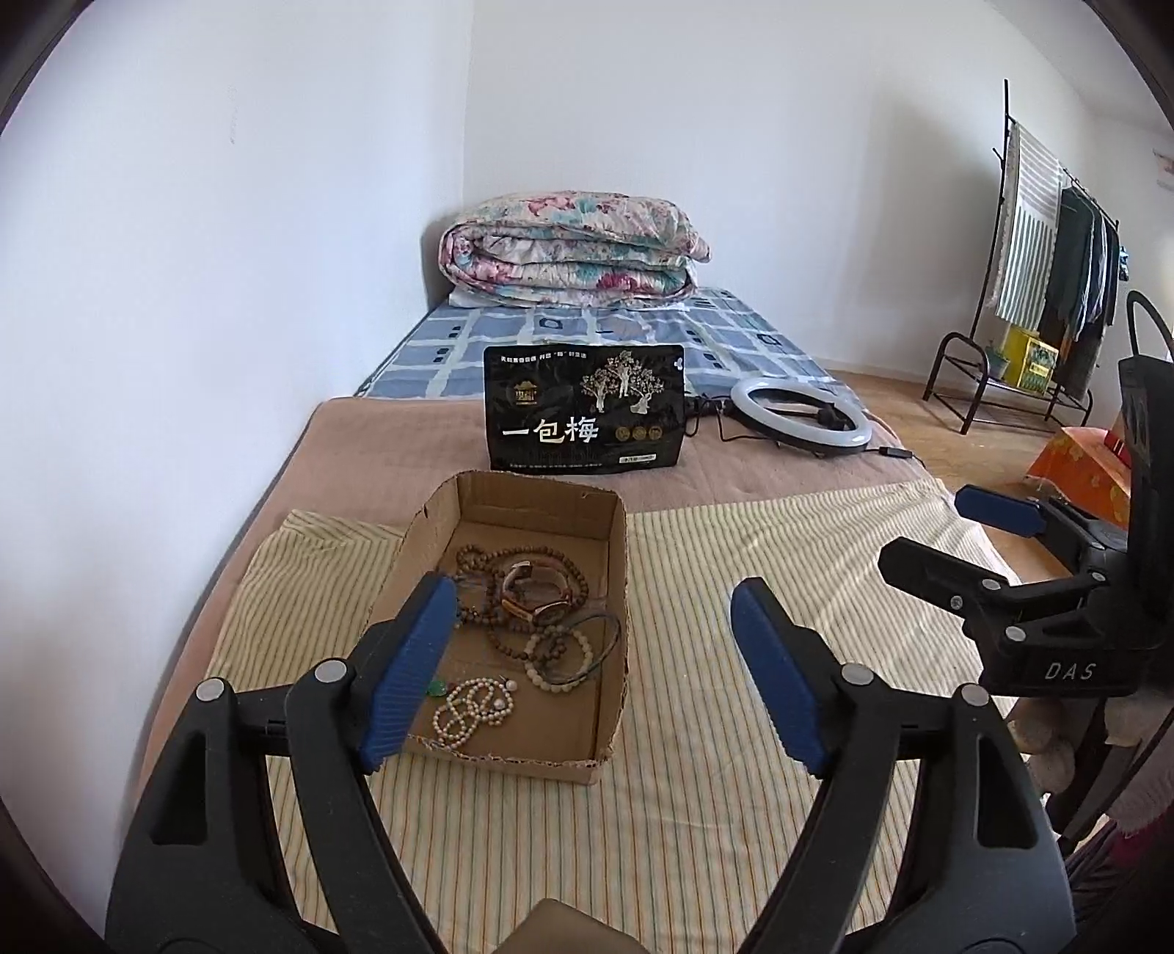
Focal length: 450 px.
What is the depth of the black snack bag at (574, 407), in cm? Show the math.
Physical size ≈ 23.3 cm
Opposite edges: (485, 409), (683, 406)
Apparent size = sqrt((683 - 485)^2 + (409 - 406)^2) = 198 px
Depth = focal length * physical size / apparent size = 450 * 23.3 / 198 = 53.0 cm
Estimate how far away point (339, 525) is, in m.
0.426
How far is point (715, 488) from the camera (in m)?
0.540
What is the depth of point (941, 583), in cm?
11.5
